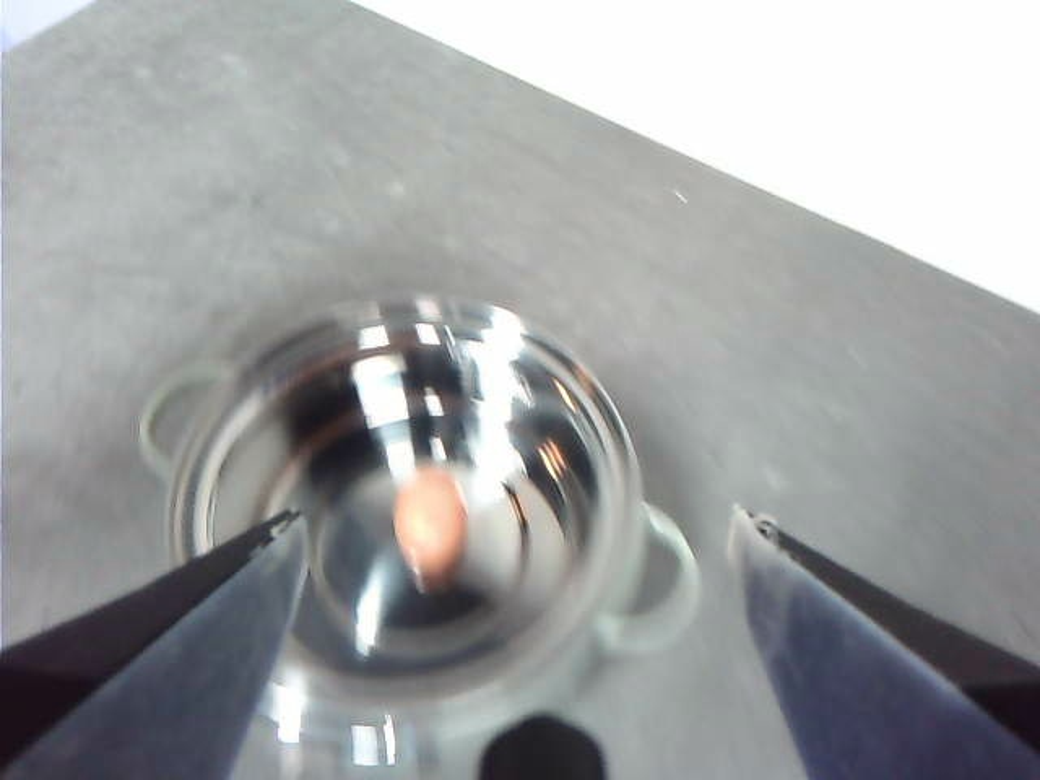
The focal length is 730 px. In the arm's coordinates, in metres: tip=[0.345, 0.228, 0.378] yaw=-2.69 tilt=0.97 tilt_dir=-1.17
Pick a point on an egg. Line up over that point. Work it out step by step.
Egg: at (433, 511)
Where the gripper would land: (479, 775)
Error right in the image ≈ -0.034 m
Error up in the image ≈ 0.115 m
Image right, in the arm's axes = (cos(yaw), sin(yaw)) = (cos(-2.69), sin(-2.69)) = (-0.900, -0.436)
Image up, in the arm's axes = (-sin(yaw), cos(yaw)) = (0.436, -0.900)
Move = error right * image right + error up * image up = -0.034 * (-0.900, -0.436) + 0.115 * (0.436, -0.900) = (0.081, -0.089) m
Target = tip + move = (0.345, 0.228) + (0.081, -0.089) = (0.426, 0.139) m
Length of the move = sqrt(0.081^2 + (-0.089)^2) = 0.120 m
Lined up before the move (within 0.02 m)? 0.120 >= 0.02, so no
